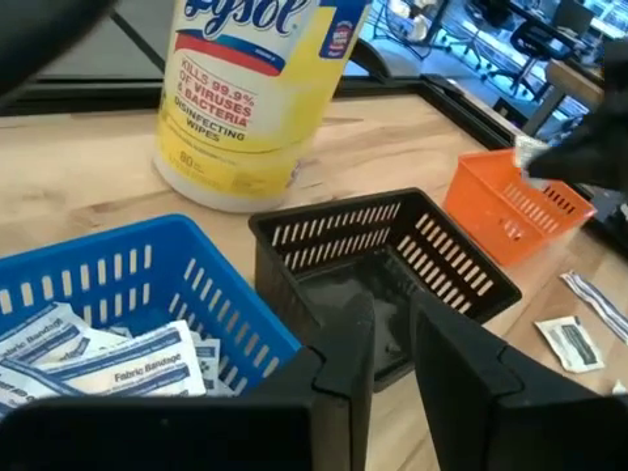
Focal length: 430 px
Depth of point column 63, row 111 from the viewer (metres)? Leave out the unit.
0.337
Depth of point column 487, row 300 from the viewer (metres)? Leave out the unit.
0.295
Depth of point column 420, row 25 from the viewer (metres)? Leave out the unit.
4.331
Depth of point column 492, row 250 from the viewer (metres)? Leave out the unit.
0.405
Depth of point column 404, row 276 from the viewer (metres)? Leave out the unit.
0.337
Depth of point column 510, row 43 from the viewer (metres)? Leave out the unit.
3.836
